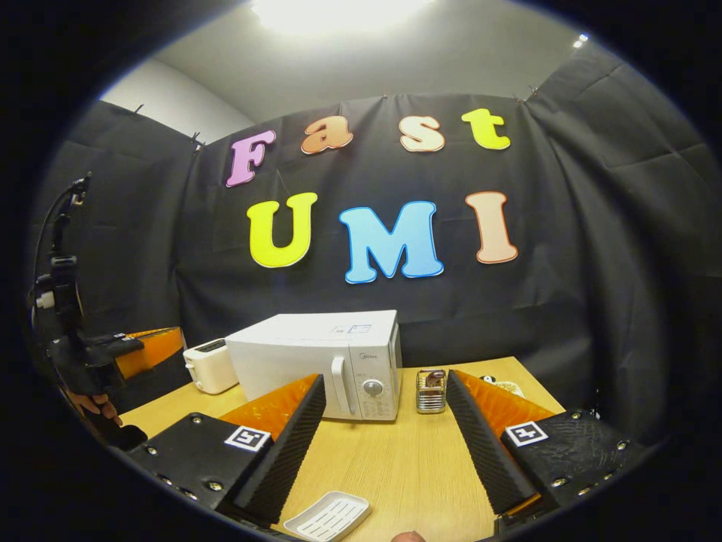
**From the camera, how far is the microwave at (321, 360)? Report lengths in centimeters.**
Somewhere near 46.1 centimeters.

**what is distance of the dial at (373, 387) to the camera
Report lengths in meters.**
The camera is 0.435 meters from the dial at (373, 387).

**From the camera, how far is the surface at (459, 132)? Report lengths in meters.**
Depth: 0.800 meters.

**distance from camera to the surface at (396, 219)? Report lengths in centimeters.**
83.1 centimeters or so.

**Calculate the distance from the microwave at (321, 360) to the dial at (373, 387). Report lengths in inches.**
That's roughly 4.9 inches.

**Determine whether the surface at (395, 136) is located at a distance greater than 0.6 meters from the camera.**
Yes.

